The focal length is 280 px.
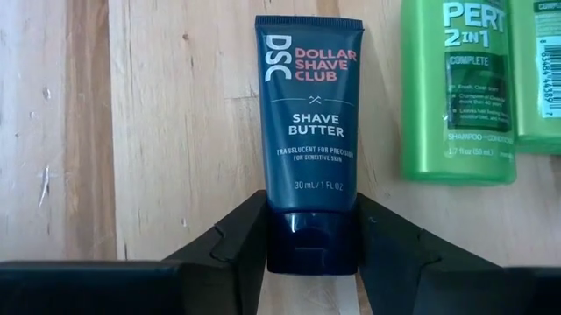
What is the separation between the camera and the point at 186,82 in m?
0.115

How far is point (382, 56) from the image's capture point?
0.410ft

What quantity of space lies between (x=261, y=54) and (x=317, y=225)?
6.7cm

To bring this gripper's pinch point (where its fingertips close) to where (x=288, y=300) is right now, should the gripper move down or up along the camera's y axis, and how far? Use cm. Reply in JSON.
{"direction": "down", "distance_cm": 3.4}

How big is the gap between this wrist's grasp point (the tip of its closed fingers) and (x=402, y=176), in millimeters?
43

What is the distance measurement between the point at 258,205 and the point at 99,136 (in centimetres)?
7.0

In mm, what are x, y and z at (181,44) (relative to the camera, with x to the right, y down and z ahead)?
(-42, -48, 117)

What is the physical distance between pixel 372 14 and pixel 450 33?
0.038 metres

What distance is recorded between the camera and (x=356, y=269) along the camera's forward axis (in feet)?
0.297

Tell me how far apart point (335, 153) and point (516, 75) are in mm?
76

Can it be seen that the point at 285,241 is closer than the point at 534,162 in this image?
Yes

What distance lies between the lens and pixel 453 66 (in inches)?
3.92

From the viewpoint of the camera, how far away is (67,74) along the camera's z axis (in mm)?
111

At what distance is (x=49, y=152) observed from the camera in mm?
106

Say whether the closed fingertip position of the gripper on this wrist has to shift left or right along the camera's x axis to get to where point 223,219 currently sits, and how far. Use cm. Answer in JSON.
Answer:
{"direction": "left", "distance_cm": 2.7}

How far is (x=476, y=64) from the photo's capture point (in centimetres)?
9.9

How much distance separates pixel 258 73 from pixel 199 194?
0.173ft

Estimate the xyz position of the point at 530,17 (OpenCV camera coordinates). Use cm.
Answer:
(9.4, -5.4, 10.7)

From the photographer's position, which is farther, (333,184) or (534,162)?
(534,162)

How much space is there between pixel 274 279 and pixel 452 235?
0.075 m

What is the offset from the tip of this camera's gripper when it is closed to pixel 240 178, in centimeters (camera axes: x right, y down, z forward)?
(-2.6, -1.2, 0.2)

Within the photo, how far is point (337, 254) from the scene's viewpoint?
3.48 inches

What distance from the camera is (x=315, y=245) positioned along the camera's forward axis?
0.088m

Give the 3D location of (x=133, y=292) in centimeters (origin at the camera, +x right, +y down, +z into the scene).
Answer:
(-1.8, 1.6, 3.5)

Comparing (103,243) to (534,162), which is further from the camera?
(534,162)
